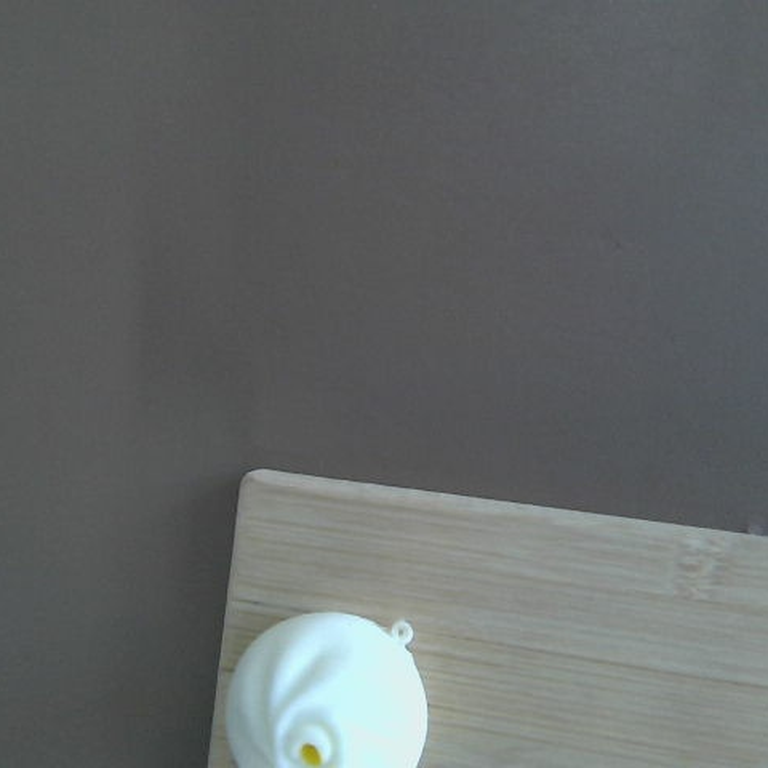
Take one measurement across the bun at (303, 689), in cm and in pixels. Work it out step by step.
Actual size ≈ 5.8 cm
Edge pixels: (228, 689), (424, 689)
Apparent size = 424 - 228 = 196 px
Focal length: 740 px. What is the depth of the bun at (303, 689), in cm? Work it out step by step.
Distance from the camera = focal length * actual size / apparent size = 740 * 5.8 / 196 = 21.9 cm
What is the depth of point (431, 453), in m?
0.251
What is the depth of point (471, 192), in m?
0.250
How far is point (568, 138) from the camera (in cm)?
24.6
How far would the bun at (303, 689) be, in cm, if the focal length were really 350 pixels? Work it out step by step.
Distance from the camera = focal length * actual size / apparent size = 350 * 5.8 / 196 = 10.4 cm
